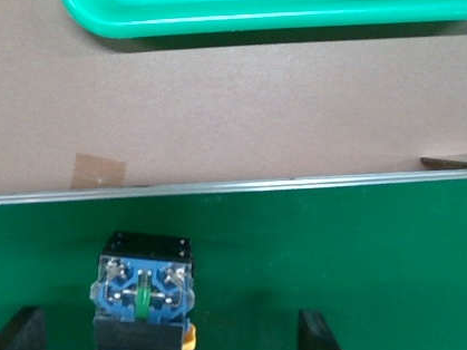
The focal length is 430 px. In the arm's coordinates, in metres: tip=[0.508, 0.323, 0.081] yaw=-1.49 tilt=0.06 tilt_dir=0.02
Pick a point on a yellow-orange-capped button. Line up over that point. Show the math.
Yellow-orange-capped button: pixel (138, 323)
Where the gripper would land: (175, 320)
Offset right in the image ≈ -0.009 m
Offset up in the image ≈ 0.011 m
Image right, in the arm's axes = (cos(yaw), sin(yaw)) = (cos(-1.49), sin(-1.49)) = (0.081, -0.997)
Image up, in the arm's axes = (-sin(yaw), cos(yaw)) = (0.997, 0.081)
Move = offset right * image right + offset up * image up = -0.009 * (0.081, -0.997) + 0.011 * (0.997, 0.081) = (0.010, 0.010) m
New position = tip + move = (0.508, 0.323) + (0.010, 0.010) = (0.518, 0.333) m
Distance to move = sqrt(0.010^2 + 0.010^2) = 0.014 m
Lined up before the move (within 0.02 m)? 0.014 < 0.02, so yes
